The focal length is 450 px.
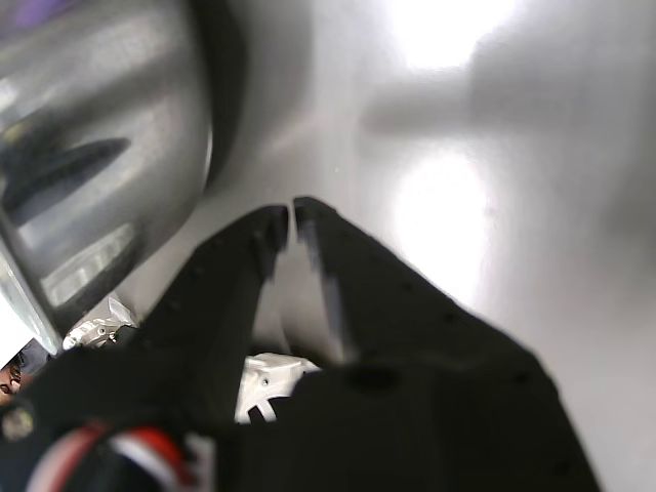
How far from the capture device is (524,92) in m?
0.10

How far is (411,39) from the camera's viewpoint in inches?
4.33

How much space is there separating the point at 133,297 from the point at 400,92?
300 mm

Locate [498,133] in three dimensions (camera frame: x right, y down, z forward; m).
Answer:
(0.051, -0.032, 0.112)

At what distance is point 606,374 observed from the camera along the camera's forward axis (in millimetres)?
131

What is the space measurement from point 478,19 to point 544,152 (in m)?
0.04

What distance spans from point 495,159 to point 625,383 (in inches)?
4.05

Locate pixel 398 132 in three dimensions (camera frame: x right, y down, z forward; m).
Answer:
(0.025, -0.036, 0.132)

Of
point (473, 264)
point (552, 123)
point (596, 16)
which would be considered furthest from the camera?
point (473, 264)

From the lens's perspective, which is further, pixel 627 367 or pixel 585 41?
pixel 627 367

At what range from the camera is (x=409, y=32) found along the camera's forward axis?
0.11m

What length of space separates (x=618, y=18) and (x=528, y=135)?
0.152ft

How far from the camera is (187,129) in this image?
0.461 feet

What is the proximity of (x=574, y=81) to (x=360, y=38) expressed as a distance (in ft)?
0.21

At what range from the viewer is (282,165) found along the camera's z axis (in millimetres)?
168

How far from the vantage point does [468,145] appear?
0.12 m

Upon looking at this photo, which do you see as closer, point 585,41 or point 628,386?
point 585,41

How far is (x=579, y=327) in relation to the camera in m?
0.13

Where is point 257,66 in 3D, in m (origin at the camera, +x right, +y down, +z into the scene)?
(-0.021, -0.064, 0.144)

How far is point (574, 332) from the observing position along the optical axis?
0.432 ft

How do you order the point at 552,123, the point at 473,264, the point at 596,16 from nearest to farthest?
the point at 596,16
the point at 552,123
the point at 473,264

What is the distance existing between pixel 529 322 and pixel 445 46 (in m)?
0.10

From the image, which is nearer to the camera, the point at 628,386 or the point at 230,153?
the point at 628,386
